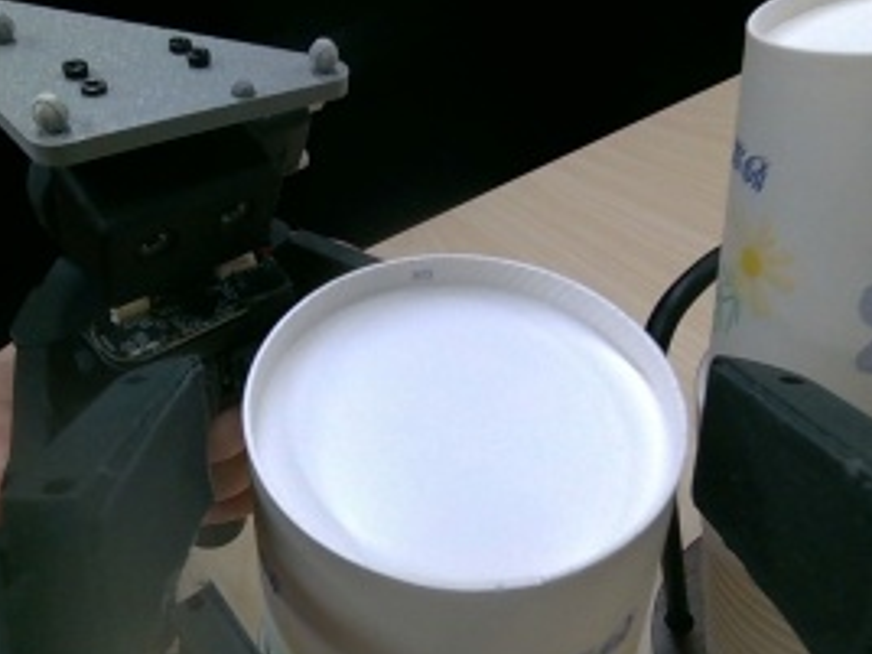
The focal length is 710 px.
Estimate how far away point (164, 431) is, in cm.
7.7
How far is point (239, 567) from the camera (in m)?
0.31
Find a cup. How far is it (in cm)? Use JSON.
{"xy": [463, 408], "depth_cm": 8.7}
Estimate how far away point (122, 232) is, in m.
0.14
